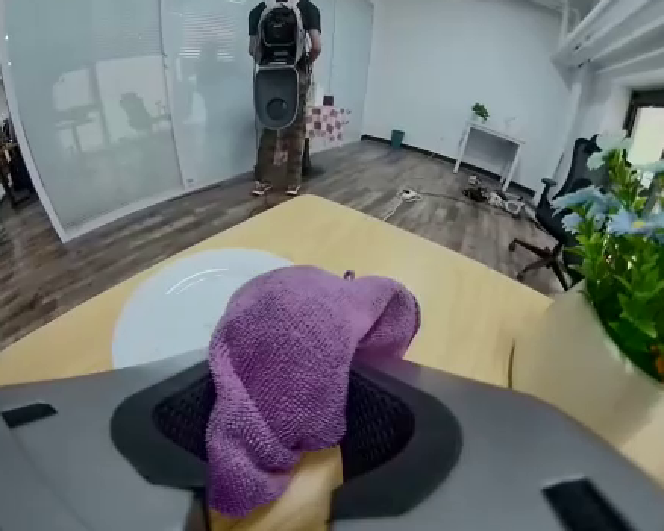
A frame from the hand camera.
Q: distance between the spot at pixel (x=367, y=158) and the spot at pixel (x=373, y=173)? In m, please.

0.62

What's the range from the camera to the plate at (x=188, y=305)? In m, please.

0.14

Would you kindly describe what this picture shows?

A gripper holds a purple cloth over a light wooden table with a white plate and a potted plant with blue flowers, while a person wearing a backpack stands in the room beyond.

Depth of the spot at pixel (x=178, y=163) from the viewer? In m, please.

1.55

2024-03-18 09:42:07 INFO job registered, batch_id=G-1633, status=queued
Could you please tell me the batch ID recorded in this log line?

G-1633

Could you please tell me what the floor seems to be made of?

The floor seems to be made of greyish-brown wood or wood-look planks.

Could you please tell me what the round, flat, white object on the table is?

A plate

Report the point-to-point distance between the plate at (x=188, y=305) and the spot at pixel (x=159, y=76). In m, please.

2.03

